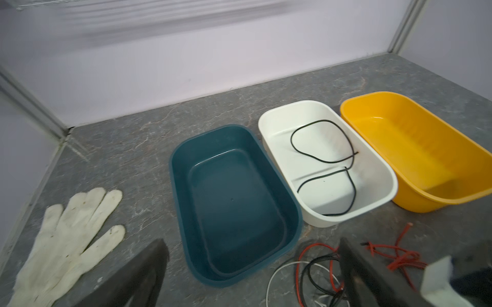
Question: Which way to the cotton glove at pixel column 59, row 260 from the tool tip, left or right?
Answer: left

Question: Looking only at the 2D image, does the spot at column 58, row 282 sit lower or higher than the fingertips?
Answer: lower

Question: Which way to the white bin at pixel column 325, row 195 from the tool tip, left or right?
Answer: right

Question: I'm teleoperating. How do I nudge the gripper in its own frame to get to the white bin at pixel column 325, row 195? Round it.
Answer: right by 14 centimetres, then down by 12 centimetres, then forward by 19 centimetres

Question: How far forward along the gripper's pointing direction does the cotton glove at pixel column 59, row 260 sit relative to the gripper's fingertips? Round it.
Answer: 12 centimetres

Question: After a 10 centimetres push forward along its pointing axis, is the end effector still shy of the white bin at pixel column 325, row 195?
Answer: yes

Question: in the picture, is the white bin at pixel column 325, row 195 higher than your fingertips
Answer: yes

